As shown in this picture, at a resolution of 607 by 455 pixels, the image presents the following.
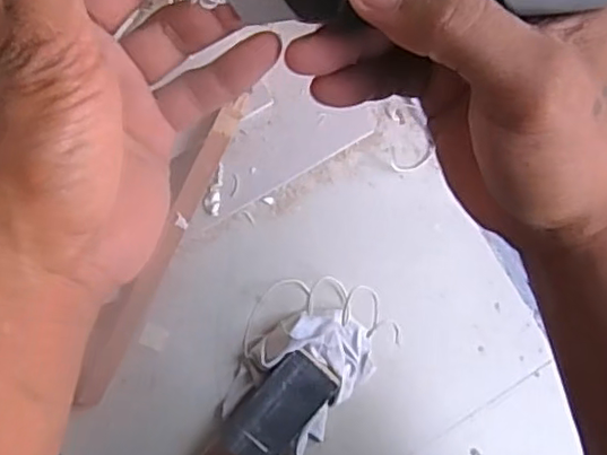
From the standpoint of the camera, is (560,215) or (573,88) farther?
(560,215)

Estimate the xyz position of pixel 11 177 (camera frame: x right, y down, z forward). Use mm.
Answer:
(-84, -14, 193)

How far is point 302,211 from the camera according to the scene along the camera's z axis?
0.633 m

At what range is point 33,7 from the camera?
7.21 inches

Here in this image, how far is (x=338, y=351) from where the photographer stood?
61.3cm

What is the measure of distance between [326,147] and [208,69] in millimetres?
386

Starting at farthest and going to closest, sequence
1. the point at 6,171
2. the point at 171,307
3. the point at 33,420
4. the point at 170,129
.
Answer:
the point at 171,307 > the point at 170,129 > the point at 33,420 > the point at 6,171

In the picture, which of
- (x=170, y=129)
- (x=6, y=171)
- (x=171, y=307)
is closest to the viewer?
(x=6, y=171)

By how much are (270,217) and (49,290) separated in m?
0.420

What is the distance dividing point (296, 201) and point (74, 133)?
439 millimetres

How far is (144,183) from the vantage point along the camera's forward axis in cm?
24.1

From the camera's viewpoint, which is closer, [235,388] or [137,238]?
[137,238]

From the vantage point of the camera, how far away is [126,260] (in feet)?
0.767

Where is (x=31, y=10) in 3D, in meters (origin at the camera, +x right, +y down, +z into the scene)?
(-0.075, -0.060, 0.183)

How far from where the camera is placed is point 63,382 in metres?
0.228

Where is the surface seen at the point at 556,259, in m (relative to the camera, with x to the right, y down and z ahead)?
(0.094, 0.012, 0.251)

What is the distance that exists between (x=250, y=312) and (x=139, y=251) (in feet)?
1.269

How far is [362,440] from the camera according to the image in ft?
2.060

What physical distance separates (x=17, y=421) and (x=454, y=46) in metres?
0.178

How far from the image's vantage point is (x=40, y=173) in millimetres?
194

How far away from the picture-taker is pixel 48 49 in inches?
7.41
